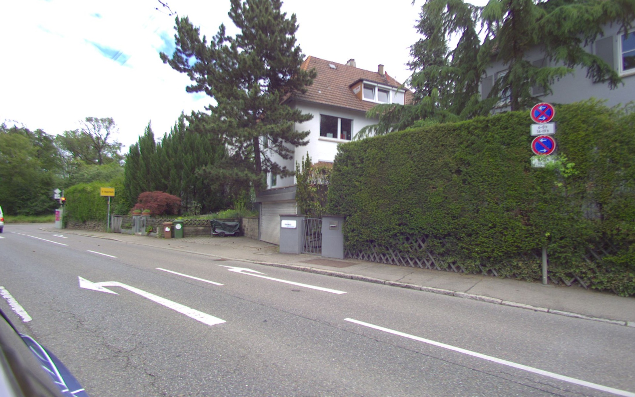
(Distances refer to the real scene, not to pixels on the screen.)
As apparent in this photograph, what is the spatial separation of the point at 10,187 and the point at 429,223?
66981 millimetres

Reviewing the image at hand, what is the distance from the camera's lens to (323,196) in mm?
12565

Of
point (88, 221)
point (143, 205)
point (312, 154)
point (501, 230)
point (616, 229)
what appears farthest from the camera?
point (88, 221)

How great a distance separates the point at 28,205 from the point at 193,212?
165 ft

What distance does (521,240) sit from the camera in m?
6.99

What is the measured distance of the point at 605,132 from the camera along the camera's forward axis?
20.3ft

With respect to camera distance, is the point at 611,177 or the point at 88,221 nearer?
the point at 611,177

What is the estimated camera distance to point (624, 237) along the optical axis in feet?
19.3

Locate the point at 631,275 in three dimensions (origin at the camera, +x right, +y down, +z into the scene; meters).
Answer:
(5.71, 1.36, 5.91)

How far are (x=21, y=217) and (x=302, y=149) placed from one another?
56.9 metres

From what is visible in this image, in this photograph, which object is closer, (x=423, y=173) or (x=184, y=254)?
(x=423, y=173)

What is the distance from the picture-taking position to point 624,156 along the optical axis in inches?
231

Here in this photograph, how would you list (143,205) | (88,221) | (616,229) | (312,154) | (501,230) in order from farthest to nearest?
(88,221) → (143,205) → (312,154) → (501,230) → (616,229)

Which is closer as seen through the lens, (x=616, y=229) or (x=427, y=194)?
(x=616, y=229)

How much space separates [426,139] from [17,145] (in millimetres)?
65200

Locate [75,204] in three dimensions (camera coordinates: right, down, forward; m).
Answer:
(-21.17, 0.66, 29.41)

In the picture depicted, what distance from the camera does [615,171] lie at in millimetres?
5935

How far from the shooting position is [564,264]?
661 cm

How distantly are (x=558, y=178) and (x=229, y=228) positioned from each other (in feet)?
54.8

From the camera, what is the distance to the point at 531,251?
6.93m

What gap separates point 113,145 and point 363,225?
282 feet

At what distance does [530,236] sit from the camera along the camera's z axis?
691cm

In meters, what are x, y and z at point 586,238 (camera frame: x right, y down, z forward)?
(5.17, 0.76, 6.23)
